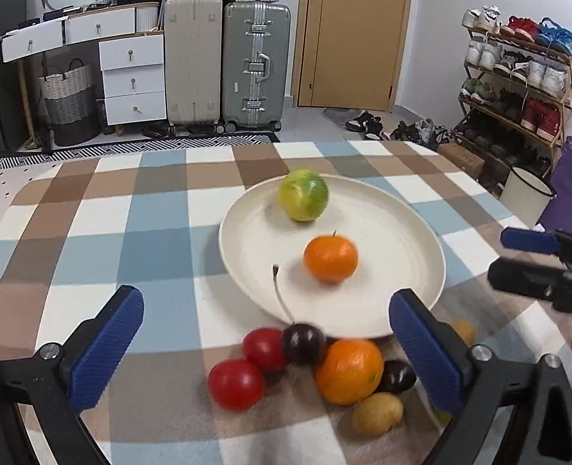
which is nearer, the small brown fruit @ 376,414 or the mandarin @ 329,259 the small brown fruit
What's the camera's distance to the white plate @ 374,294? (Unit: m) A rough figure will do. 0.29 metres
what depth is the long stem @ 279,296 at
(Unit: m) A rough figure will do. 0.28 metres
So how far away from us is pixel 278,263 in this picture? (Unit: m) A rough figure will do. 0.32 metres
Tell me how far into the scene the dark plum @ 396,377 sits, measured from the camera. (Unit: m) A rough figure will do. 0.20 metres
need distance pixel 278,263 to pixel 211,41
(Unit: m) A rough figure will do. 1.60 metres
farther from camera: pixel 347,103 or the green fruit @ 303,196? pixel 347,103
is pixel 211,41 closer than 0.6 metres to the camera no
